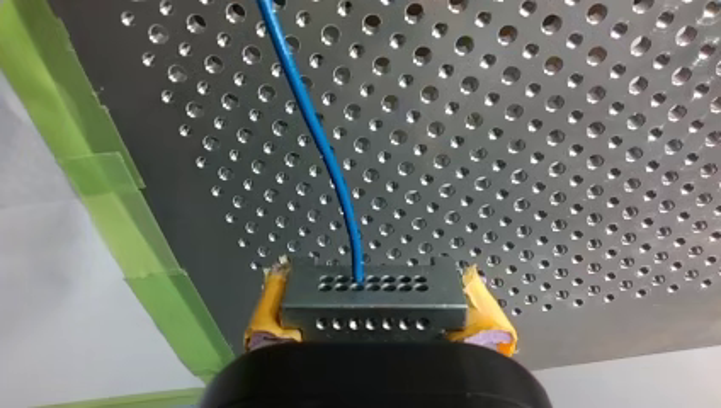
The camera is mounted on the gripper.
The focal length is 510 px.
> From the viewpoint of this shot, is the perforated table at pixel column 551, row 126 under 400 mm away?
yep
> Nearer to camera: the black connector at pixel column 373, row 317, or point column 252, row 373?
Point column 252, row 373 is nearer the lens.
> Estimate how far from the lens point column 580, row 87 is. Give it in millimetres.
255 mm, roughly.
